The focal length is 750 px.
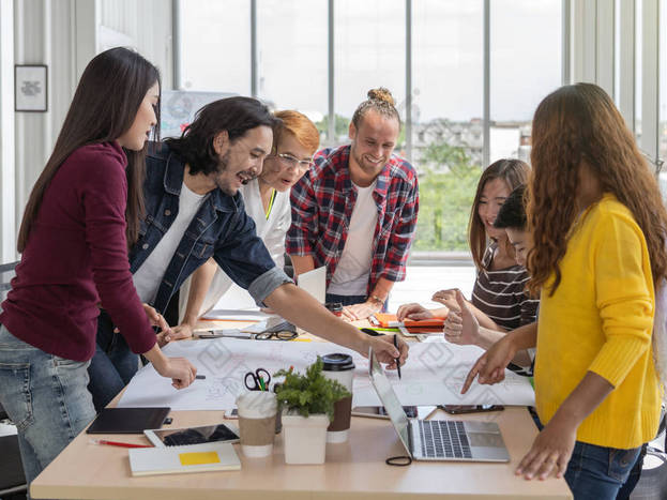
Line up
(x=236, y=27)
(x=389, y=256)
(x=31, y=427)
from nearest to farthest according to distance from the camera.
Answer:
(x=31, y=427)
(x=389, y=256)
(x=236, y=27)

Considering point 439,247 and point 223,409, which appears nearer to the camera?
point 223,409

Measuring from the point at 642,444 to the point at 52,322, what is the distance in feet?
4.06

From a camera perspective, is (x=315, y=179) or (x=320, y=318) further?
(x=315, y=179)

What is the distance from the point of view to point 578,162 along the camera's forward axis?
143 centimetres

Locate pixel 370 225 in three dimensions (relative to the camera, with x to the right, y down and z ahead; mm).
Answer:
(161, -106, 3223)

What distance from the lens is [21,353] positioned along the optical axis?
5.13 feet

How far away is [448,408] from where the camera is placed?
1.61 metres

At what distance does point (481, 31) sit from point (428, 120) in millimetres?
1061

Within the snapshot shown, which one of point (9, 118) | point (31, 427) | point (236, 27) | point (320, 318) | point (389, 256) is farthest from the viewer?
point (236, 27)

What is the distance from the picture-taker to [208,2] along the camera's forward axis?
26.0 feet

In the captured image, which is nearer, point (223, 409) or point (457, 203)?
point (223, 409)

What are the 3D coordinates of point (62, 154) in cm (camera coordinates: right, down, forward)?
(-56, -20, 155)

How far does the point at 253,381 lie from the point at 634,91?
5.09 metres

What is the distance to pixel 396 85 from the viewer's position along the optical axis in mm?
7884

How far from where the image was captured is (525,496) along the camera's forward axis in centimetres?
118

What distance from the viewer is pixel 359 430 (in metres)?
1.48

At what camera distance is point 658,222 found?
1413mm

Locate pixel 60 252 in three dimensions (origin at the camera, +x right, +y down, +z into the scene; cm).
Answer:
(-56, 0, 153)

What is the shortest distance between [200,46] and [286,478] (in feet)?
24.0

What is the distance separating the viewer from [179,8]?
26.1ft

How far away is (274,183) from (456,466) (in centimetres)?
183

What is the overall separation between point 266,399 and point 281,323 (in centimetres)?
122
